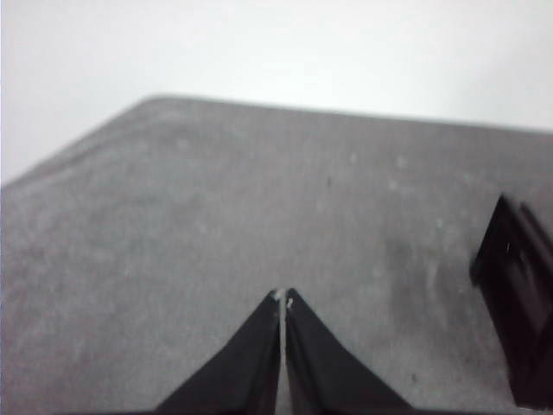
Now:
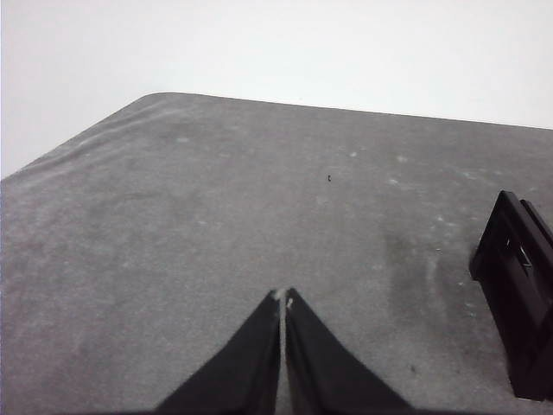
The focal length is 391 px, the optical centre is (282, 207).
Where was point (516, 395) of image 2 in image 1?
[517, 404]
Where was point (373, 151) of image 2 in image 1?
[373, 155]
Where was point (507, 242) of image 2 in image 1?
[507, 248]
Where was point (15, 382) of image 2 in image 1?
[17, 392]
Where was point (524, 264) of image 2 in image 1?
[523, 271]
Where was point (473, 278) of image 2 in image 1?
[473, 285]
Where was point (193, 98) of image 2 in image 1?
[192, 101]
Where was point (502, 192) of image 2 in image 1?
[502, 195]
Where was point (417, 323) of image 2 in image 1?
[418, 331]
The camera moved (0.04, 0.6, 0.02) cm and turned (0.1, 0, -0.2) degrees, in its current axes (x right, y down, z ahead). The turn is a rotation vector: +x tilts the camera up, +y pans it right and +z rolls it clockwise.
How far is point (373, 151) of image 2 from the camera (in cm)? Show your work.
Match in image 1: (373, 155)
Lens distortion: small
Without the rotation = (373, 155) rotated by (-0.1, 0, 0.2) degrees = (373, 156)
Disparity in y = 156 - 151 = 5 px, too small to triangulate
Depth by eye: about 55.4 cm
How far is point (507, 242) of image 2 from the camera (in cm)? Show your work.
Match in image 1: (507, 248)
Lens distortion: small
Without the rotation = (507, 248) rotated by (-0.1, 0, 0.2) degrees = (507, 249)
Disparity in y = 249 - 242 = 7 px, too small to triangulate
Depth by eye: about 28.6 cm
